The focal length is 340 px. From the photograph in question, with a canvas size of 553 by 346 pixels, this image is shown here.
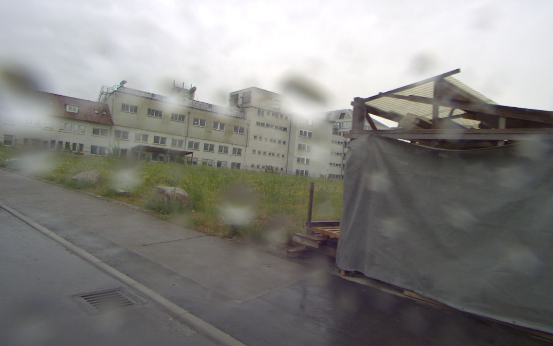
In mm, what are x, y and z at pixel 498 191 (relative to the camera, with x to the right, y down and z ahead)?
(2434, 199, 3670)

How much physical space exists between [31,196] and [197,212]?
5.02 meters

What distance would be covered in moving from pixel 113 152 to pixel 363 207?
217 ft

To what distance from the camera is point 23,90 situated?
2349 inches

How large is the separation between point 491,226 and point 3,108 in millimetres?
66904

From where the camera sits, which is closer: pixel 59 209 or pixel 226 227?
pixel 226 227

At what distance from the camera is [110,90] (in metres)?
67.7

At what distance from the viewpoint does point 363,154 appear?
15.7ft

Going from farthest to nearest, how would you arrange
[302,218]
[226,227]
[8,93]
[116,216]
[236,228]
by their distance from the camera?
[8,93] > [302,218] > [116,216] > [226,227] > [236,228]

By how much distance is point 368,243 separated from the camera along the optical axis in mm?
4730

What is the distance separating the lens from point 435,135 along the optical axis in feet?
13.7

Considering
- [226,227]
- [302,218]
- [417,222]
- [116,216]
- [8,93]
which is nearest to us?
[417,222]

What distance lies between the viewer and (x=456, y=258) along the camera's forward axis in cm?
389

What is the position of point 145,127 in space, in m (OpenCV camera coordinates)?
(-24.89, -8.24, 66.42)

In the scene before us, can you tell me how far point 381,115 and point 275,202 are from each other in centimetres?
643

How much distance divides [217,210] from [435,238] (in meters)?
6.08

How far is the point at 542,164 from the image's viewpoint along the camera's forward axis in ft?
11.2

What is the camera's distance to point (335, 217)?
31.9 feet

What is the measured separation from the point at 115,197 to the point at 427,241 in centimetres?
927

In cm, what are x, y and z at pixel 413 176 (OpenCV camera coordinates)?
(174, 4, 431)

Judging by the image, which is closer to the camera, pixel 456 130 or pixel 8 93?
pixel 456 130

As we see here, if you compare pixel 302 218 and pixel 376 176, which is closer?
pixel 376 176

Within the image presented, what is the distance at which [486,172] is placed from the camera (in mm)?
3791
